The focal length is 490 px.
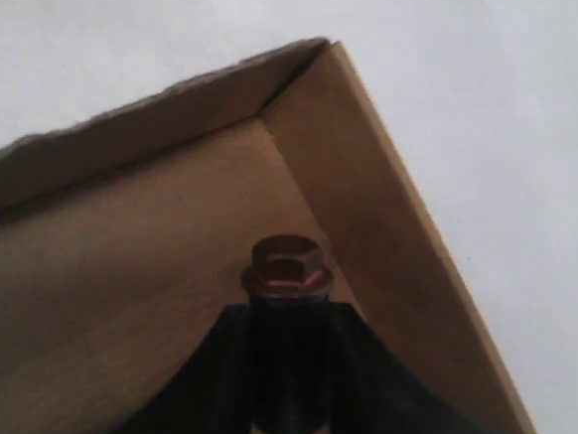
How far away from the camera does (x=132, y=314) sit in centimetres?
14.8

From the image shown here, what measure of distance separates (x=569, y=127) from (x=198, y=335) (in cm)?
20.7

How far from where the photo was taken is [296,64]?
0.138 meters

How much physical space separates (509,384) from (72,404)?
120 millimetres

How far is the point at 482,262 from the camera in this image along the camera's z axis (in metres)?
0.211

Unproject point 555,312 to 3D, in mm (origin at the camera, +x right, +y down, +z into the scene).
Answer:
(120, 43, 225)

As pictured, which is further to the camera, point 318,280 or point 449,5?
point 449,5

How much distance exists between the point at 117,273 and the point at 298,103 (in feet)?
0.251

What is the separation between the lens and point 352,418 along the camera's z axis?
8.4cm

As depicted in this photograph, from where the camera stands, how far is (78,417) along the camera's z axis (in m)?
0.138

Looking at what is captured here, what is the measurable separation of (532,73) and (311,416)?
211 millimetres

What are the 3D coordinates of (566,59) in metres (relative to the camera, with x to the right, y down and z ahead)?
(0.142, -0.081, 0.253)

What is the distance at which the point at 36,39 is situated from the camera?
0.150 meters

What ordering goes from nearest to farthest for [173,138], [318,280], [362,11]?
[318,280]
[173,138]
[362,11]

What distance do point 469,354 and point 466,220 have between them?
83 mm

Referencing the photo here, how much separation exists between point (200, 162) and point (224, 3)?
0.063m

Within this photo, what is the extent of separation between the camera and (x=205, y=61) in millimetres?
172

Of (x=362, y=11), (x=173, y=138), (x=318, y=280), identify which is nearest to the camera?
(x=318, y=280)

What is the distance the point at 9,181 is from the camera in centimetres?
11.4

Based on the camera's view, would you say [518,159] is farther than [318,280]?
Yes

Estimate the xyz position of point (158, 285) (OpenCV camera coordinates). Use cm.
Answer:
(-4.0, 2.1, 15.2)

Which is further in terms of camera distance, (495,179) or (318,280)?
(495,179)

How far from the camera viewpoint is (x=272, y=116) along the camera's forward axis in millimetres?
170
